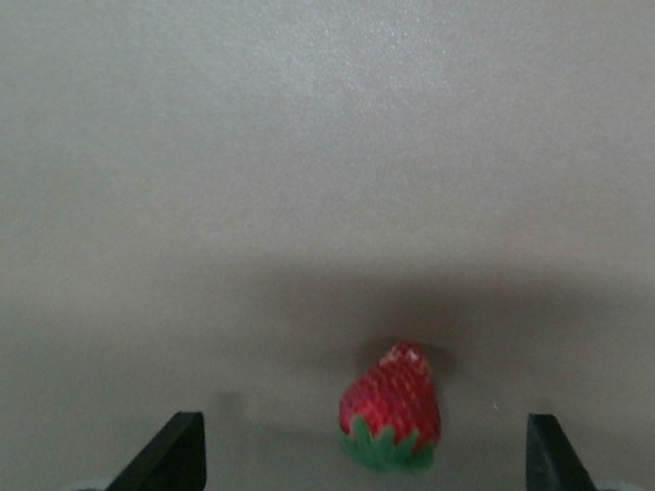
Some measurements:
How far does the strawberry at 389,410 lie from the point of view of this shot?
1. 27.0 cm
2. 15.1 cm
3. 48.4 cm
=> 2. 15.1 cm
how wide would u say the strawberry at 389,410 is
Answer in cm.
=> 2.8 cm
